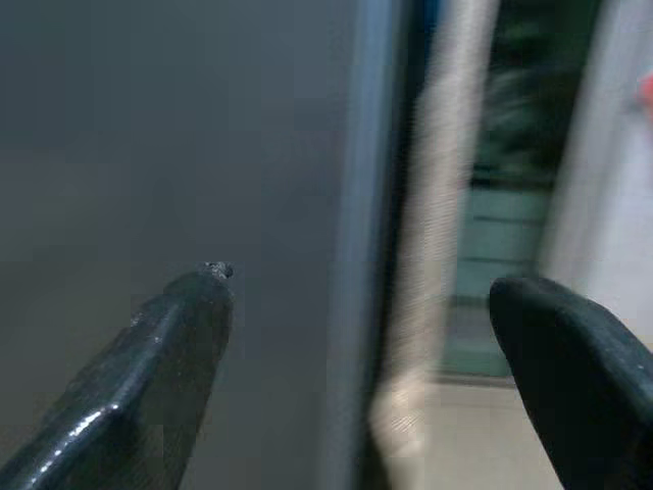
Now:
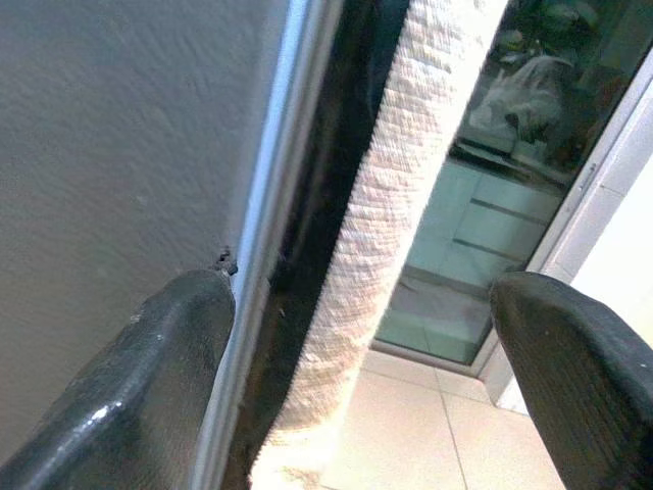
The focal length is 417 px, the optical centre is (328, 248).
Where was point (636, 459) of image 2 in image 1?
on the gripper
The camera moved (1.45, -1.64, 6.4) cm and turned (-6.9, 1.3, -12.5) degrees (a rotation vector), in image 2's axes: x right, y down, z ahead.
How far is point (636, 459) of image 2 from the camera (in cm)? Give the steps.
In image 1: it moves with the camera, so can't triangulate
Depth ≈ 5.8 cm
